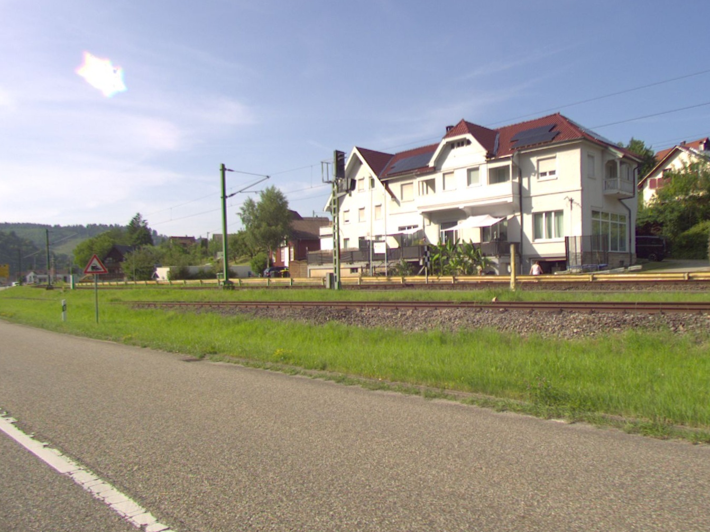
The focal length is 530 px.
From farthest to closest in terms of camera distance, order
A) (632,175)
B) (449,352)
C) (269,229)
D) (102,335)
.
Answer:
(269,229) → (632,175) → (102,335) → (449,352)

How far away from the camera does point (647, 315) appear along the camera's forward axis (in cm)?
991

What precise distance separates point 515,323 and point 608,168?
31.0 meters

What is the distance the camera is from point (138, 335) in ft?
54.6

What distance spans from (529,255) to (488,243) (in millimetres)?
3923

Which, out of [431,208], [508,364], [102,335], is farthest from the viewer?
[431,208]

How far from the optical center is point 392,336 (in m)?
12.5

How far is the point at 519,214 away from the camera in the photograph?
36.4 meters

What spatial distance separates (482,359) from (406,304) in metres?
8.13

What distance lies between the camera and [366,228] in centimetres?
4902

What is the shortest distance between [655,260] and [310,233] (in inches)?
1717

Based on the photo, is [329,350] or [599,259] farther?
[599,259]

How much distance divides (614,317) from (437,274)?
2645cm

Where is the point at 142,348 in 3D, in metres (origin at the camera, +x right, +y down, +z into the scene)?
(-5.56, 2.13, 14.47)

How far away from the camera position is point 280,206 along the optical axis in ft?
221

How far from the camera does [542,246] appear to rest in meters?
35.1

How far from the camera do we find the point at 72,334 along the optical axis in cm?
1944

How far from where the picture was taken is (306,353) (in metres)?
11.1

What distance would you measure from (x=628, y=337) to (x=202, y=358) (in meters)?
8.85

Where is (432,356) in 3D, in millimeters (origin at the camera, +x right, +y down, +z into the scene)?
(1380, 1570, 9260)

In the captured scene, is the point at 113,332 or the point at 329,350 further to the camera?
the point at 113,332

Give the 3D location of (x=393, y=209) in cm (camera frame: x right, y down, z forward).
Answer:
(337, -478, 4591)
